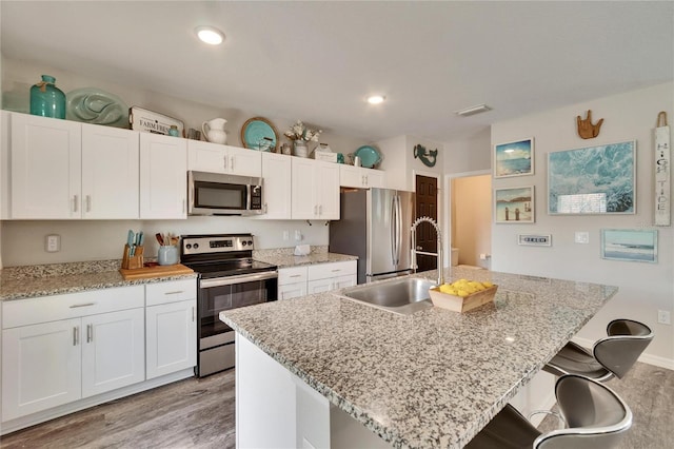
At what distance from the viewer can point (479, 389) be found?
746mm

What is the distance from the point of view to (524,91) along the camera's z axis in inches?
108

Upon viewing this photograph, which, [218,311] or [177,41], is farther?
[218,311]

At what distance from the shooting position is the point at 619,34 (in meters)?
1.91

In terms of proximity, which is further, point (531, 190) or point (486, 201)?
point (486, 201)

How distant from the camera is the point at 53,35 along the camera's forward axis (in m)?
1.94

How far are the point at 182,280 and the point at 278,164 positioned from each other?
4.97ft

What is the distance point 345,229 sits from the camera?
12.4 feet

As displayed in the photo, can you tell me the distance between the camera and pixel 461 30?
1869 mm

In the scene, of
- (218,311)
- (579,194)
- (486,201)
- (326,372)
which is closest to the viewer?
(326,372)

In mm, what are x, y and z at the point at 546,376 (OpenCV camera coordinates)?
(1266, 922, 1812)

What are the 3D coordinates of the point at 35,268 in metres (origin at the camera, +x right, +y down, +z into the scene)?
(-2.27, 0.33, 2.25)

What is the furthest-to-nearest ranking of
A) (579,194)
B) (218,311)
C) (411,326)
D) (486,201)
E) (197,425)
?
(486,201) → (579,194) → (218,311) → (197,425) → (411,326)

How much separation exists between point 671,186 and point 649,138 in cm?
47

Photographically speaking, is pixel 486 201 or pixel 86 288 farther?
pixel 486 201

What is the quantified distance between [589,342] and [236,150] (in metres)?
4.07

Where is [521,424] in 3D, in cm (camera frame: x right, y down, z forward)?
(63, 68, 103)

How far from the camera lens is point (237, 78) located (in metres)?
2.50

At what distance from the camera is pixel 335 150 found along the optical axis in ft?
13.8

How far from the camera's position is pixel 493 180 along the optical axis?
12.3 ft

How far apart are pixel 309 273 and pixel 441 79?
2.17 m

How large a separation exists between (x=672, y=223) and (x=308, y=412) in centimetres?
350

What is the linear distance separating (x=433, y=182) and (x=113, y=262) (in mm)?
4115
